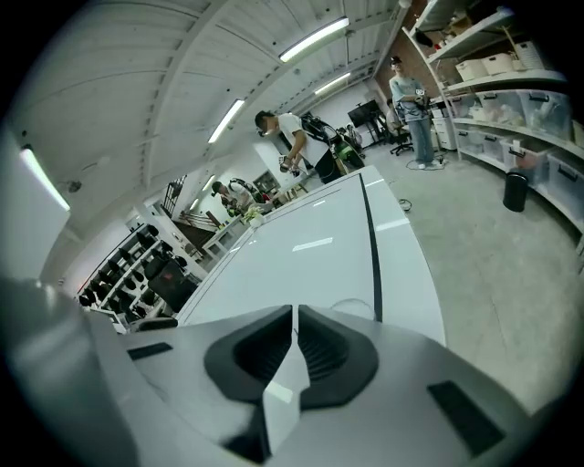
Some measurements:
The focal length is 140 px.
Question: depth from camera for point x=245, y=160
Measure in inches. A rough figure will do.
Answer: It's roughly 163 in from the lens.

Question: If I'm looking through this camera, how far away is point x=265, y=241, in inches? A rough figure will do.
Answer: About 15 in from the camera.

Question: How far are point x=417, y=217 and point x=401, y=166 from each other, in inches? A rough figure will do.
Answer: 65 in or so.

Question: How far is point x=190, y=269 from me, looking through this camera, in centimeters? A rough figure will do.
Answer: That's 268 cm.

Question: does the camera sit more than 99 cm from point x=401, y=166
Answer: Yep

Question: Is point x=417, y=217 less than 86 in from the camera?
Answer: Yep

